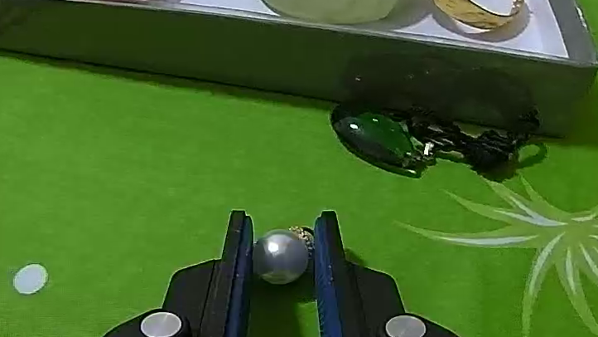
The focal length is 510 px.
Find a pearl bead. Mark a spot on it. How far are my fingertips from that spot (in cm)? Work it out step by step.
Where the fingertips would meet: at (287, 245), depth ≈ 12.9 cm
Pearl bead: at (281, 256), depth ≈ 12.1 cm
Ahead = object depth - fingertip depth = 12.1 - 12.9 = -0.8 cm
Right of the fingertips ≈ -0.1 cm
Down from the fingertips ≈ 0.0 cm
Total distance = sqrt(ahead^2 + right^2 + down^2) = sqrt((-0.8)^2 + (-0.1)^2 + 0.0^2) = 0.8 cm
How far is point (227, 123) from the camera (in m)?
0.172
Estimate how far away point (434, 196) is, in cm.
14.7
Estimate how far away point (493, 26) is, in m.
0.207
